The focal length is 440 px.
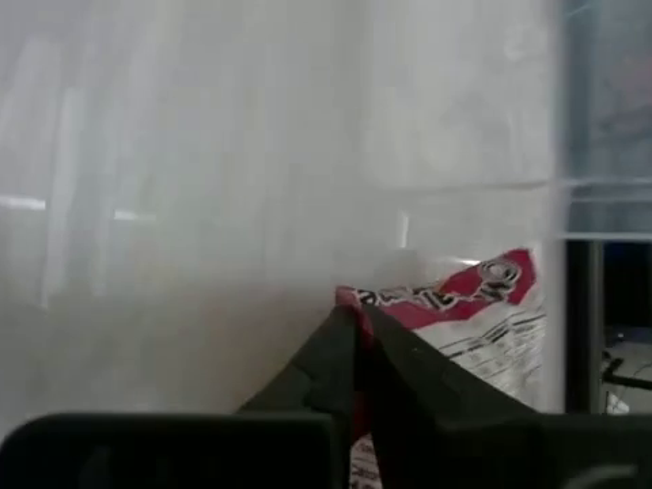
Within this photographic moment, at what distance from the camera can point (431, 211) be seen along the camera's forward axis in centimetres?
20.7

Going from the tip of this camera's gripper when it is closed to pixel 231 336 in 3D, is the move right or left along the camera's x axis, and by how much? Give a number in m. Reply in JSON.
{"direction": "left", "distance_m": 0.035}

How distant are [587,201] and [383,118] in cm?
19.8

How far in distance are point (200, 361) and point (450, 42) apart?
0.196 meters

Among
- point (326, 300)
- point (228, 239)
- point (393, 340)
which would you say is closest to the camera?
point (393, 340)

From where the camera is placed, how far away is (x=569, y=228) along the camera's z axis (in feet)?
1.014

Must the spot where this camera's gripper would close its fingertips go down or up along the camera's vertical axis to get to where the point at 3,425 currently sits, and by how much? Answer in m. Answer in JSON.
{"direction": "down", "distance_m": 0.020}

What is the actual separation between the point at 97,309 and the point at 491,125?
8.80 inches

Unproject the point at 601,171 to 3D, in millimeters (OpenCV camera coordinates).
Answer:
(187, -50, 305)

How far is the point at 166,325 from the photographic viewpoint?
118 millimetres

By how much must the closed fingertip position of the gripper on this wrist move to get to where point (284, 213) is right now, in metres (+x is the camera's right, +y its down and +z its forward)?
(-0.021, -0.029, 0.039)

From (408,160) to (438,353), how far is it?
0.132 m

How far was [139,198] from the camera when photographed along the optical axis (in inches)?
4.51

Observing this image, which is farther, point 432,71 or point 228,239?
point 432,71

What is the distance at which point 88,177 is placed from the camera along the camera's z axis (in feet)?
0.348

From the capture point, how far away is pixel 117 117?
0.112 metres

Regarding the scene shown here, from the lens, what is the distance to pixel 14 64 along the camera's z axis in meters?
0.096

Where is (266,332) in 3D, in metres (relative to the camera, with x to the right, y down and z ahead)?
(-0.019, 0.028, 0.141)

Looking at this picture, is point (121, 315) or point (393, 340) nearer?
point (393, 340)

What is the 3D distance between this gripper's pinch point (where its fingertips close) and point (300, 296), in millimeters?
44

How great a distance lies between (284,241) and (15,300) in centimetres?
7.7

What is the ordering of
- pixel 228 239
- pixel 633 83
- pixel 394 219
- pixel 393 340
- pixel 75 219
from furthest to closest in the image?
1. pixel 633 83
2. pixel 394 219
3. pixel 228 239
4. pixel 75 219
5. pixel 393 340

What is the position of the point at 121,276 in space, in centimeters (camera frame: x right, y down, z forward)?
(-5.3, 0.8, 11.1)

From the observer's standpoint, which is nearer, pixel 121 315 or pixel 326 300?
pixel 121 315

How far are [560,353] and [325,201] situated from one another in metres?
0.226

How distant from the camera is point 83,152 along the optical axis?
10.6 cm

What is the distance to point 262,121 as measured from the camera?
14.3 centimetres
